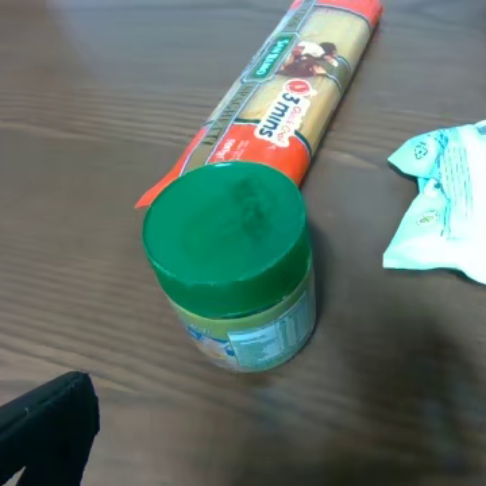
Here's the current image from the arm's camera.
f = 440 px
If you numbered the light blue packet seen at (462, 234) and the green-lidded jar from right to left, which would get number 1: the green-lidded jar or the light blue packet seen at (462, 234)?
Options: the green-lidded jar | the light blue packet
the light blue packet
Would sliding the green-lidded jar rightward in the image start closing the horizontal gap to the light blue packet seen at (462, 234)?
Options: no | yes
yes
